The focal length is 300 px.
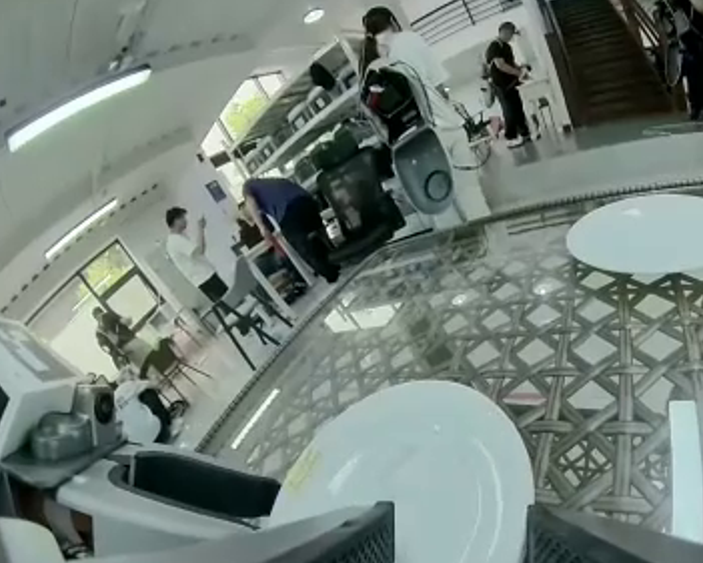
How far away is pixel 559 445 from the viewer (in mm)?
112

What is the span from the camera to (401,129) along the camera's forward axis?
1570mm

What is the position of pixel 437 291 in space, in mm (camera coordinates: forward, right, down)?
(338, 96, 9)

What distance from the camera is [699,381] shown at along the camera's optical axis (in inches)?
3.16

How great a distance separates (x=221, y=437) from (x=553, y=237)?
0.456 metres

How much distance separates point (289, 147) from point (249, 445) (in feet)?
10.530

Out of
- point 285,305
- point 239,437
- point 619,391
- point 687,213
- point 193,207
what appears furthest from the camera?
point 193,207

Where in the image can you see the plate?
(411,495)

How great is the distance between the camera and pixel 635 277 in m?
0.169

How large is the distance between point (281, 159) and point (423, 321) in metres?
3.453

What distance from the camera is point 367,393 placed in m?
0.253

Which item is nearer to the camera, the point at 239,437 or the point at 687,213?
the point at 687,213

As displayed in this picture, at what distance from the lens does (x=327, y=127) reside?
121.18 inches

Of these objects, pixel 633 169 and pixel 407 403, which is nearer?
pixel 407 403

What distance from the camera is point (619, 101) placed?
284.6cm

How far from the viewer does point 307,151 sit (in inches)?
134.19

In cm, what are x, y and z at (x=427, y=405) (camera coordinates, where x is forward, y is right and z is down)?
(14.1, 3.6, 6.3)

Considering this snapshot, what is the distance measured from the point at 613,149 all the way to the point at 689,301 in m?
2.733
